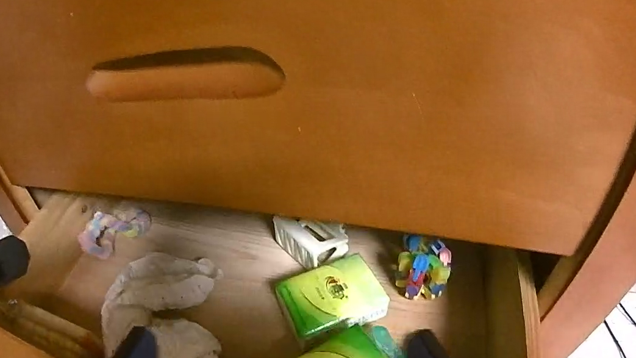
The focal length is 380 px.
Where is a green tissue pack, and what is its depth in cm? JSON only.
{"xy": [327, 298], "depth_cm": 23.4}
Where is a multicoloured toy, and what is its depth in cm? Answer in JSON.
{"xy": [425, 262], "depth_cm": 22.7}
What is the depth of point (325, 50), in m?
0.116
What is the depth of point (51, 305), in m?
0.275
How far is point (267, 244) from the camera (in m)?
0.301
